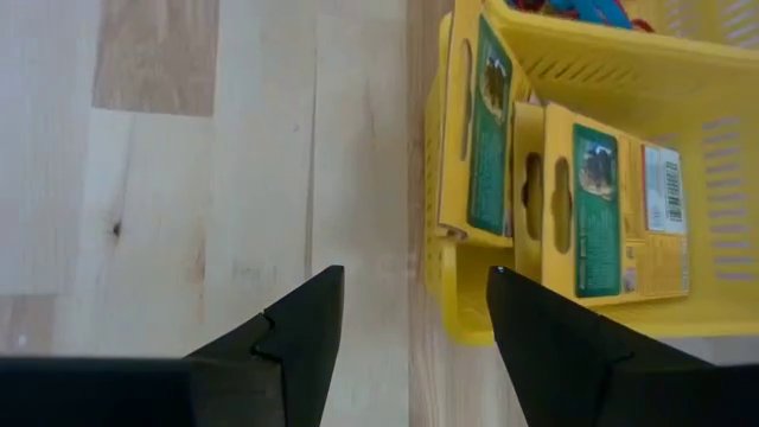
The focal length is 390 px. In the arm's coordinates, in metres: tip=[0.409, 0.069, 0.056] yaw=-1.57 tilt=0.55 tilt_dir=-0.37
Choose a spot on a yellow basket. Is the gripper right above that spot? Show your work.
Yellow basket: pixel (665, 87)
Where the gripper would land: (371, 279)
Offset right in the picture ≈ 0.127 m
Offset up in the picture ≈ 0.086 m
Picture right, in the arm's axes = (cos(yaw), sin(yaw)) = (cos(-1.57), sin(-1.57)) = (0.001, -1.000)
Picture up, in the arm's axes = (-sin(yaw), cos(yaw)) = (1.000, 0.001)
Move = offset right · picture right + offset up · picture up = 0.127 · (0.001, -1.000) + 0.086 · (1.000, 0.001) = (0.086, -0.127) m
Target = tip + move = (0.409, 0.069) + (0.086, -0.127) = (0.495, -0.058) m
Length of the move = √(0.086² + (-0.127)²) = 0.153 m
Lined up (within 0.02 m)? 0.153 ≥ 0.02, so no
